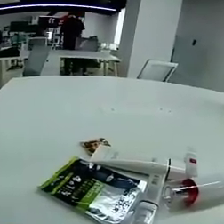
Depth-wise, the foil pouch near x=92, y=188 or the point at x=94, y=108: which comes first? Answer: the foil pouch near x=92, y=188
So how far away from us is the point at x=195, y=103 in this picture? [mm] Answer: 906 mm
Find the real distance, not the image one, between the point at x=179, y=13 and the foil pouch near x=92, y=188. [mm] Answer: 3270 mm
How far does the camera sit from the point at x=179, y=13? [mm] Answer: 2755 mm
